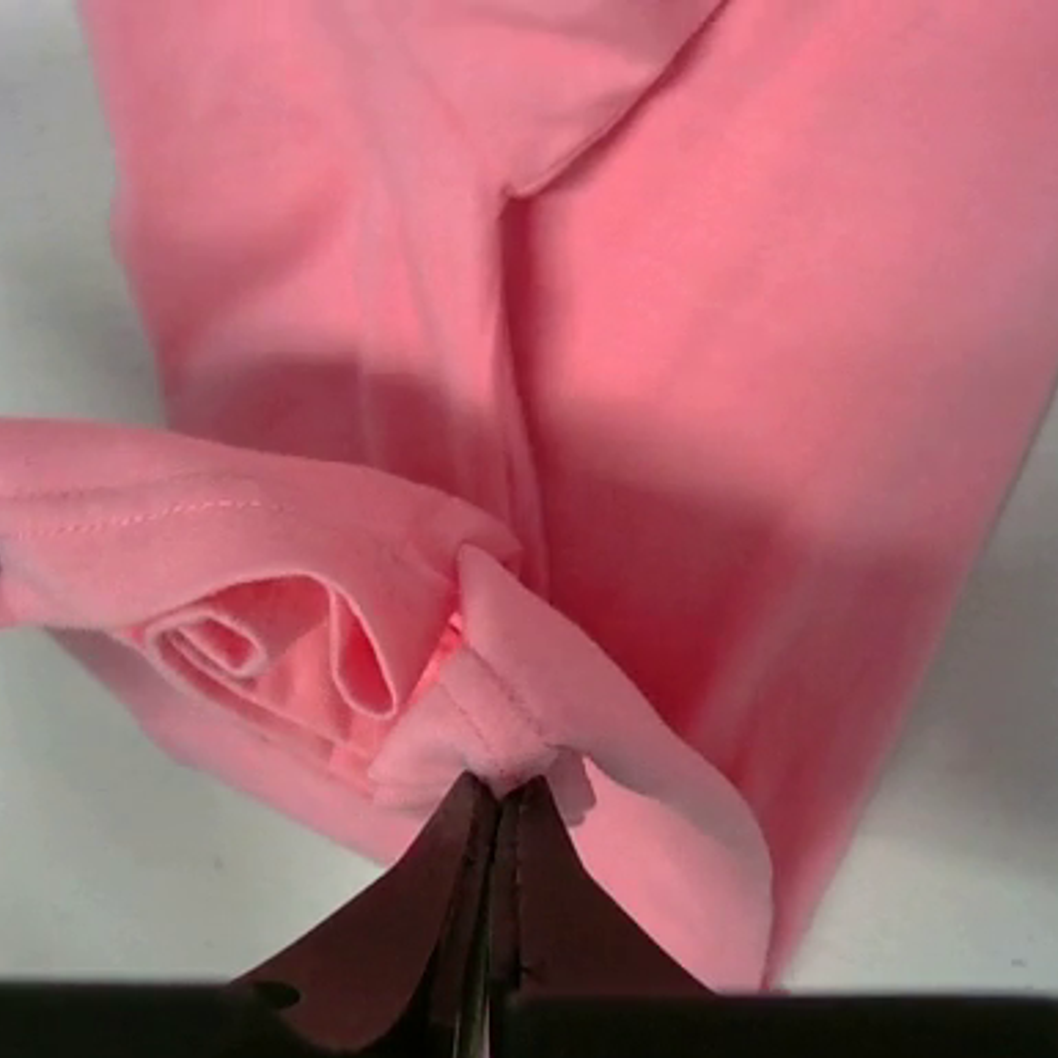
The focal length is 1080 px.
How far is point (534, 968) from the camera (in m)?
0.08
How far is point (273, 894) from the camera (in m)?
0.38
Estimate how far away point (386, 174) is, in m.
0.20
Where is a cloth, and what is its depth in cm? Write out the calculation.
Position in the image: (614, 342)
Opposite edges: (108, 118), (991, 519)
Size in pixels = √((991 − 108)² + (519 − 118)²) = 970 px
True size ≈ 19.5 cm
Distance from the camera = focal length × true size / size in pixels = 1080 × 19.5 / 970 = 21.7 cm
